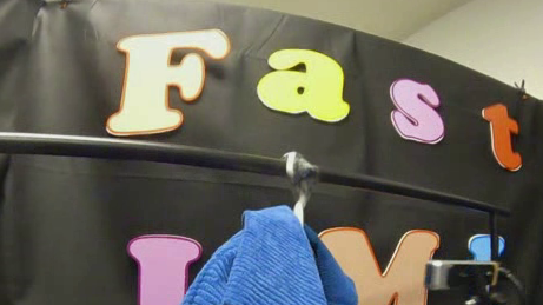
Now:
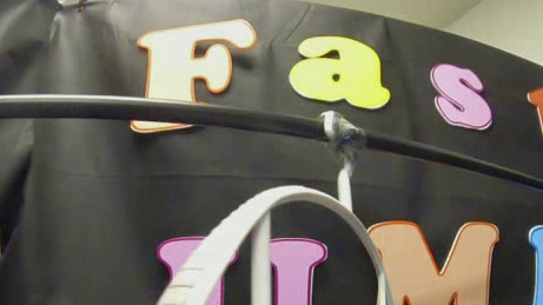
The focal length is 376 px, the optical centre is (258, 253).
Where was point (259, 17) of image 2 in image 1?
[235, 26]
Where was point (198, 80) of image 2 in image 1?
[172, 87]
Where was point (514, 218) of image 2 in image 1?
[455, 227]
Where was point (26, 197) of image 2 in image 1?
[6, 193]
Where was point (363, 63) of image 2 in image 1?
[327, 76]
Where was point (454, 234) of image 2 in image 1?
[397, 240]
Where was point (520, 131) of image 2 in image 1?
[470, 145]
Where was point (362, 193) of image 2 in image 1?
[313, 203]
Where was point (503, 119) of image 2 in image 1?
[455, 134]
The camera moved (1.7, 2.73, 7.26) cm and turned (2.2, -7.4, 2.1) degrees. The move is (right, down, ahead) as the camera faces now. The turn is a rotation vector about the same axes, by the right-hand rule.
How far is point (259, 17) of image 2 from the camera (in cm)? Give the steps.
In image 1: (235, 26)
Lens distortion: too large to triangulate
Estimated depth ≈ 73.3 cm
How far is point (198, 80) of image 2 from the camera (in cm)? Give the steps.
In image 1: (172, 87)
Lens distortion: too large to triangulate
Estimated depth ≈ 68.2 cm
